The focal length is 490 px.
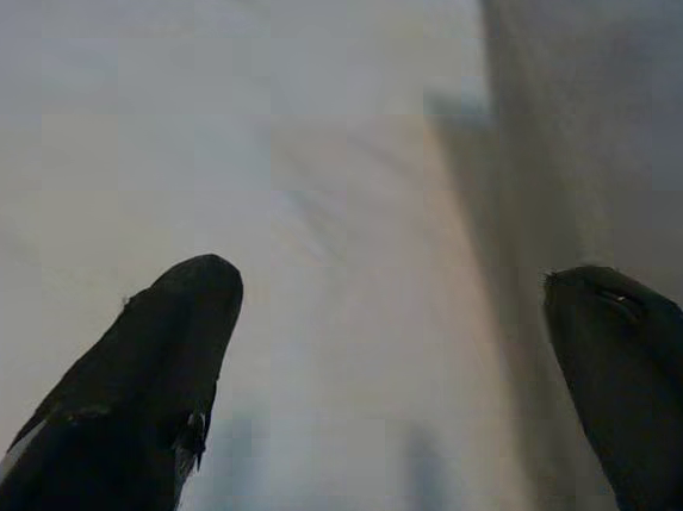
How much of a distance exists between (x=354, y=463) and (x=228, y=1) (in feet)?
1.450

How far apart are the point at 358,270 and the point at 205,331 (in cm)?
22.0

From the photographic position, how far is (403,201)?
340mm

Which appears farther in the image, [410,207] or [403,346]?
[410,207]

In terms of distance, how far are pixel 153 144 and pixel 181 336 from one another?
0.305 m

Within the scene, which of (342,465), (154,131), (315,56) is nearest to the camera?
(342,465)

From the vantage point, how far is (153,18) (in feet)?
1.461

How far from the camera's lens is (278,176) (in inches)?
13.36

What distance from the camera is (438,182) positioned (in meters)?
0.356

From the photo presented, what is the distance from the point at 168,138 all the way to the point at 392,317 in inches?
8.04

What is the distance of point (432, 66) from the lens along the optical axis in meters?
0.445

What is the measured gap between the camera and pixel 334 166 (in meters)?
0.353

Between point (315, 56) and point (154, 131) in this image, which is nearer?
point (154, 131)

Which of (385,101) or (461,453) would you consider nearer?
(461,453)

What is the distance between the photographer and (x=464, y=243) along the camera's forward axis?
323 millimetres

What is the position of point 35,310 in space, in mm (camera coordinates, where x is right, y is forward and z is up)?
(-161, 260, -29)

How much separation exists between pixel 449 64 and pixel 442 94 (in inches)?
1.94

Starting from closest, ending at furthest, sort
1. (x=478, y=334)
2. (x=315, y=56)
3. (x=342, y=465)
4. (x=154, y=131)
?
1. (x=342, y=465)
2. (x=478, y=334)
3. (x=154, y=131)
4. (x=315, y=56)

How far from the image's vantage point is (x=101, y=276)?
276 millimetres

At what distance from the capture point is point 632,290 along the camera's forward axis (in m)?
0.082

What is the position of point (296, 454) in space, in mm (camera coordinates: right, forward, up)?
(-21, 231, -93)

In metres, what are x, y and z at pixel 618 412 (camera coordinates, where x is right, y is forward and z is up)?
(0.043, 0.076, -0.025)

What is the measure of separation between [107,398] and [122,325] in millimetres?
14
